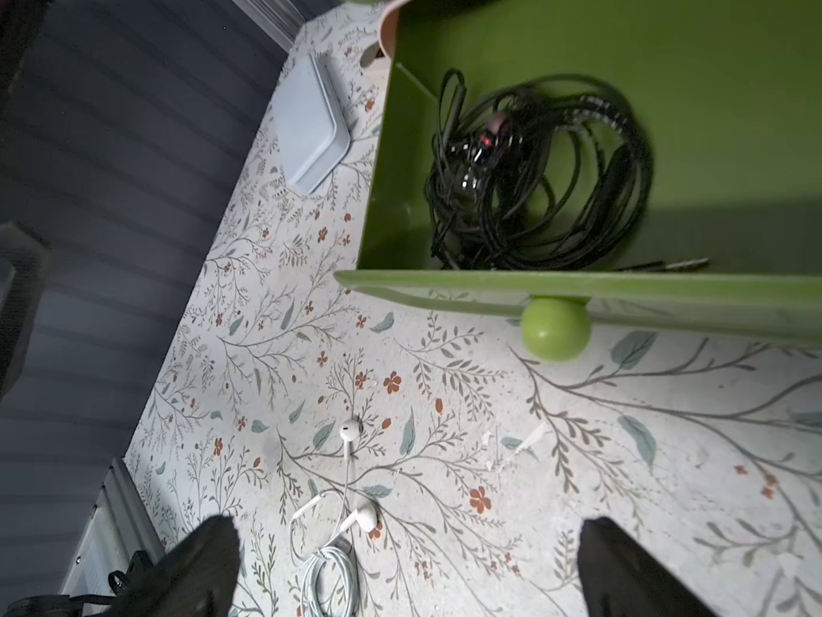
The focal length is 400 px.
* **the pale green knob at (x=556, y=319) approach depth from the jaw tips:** 5.5 centimetres
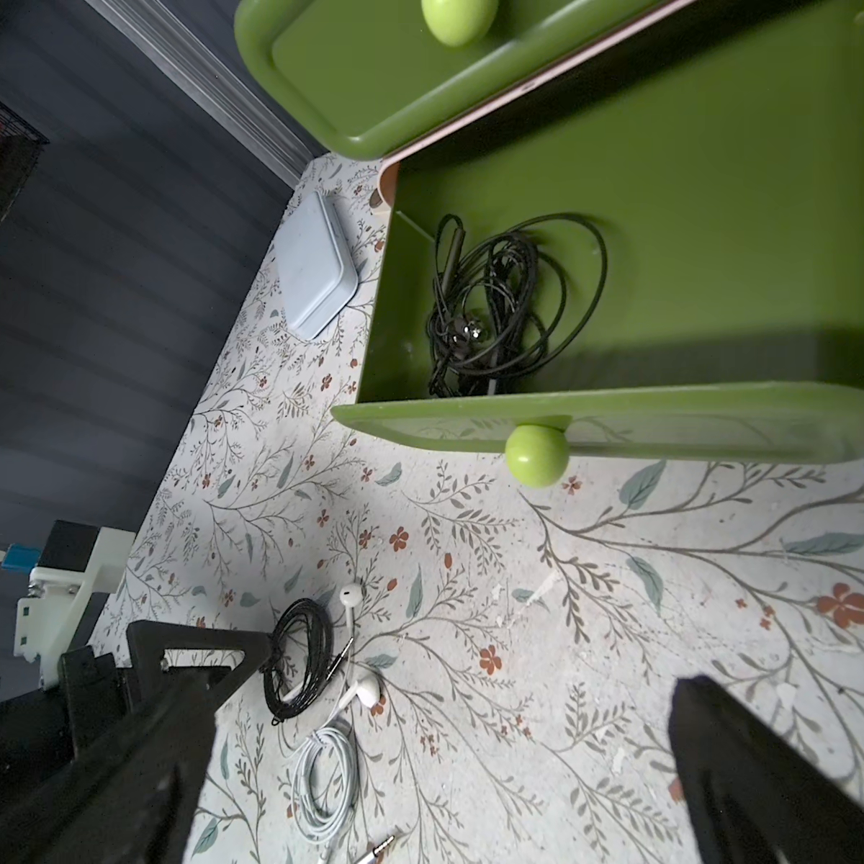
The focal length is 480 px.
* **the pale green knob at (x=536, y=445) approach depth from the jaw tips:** 8.9 centimetres
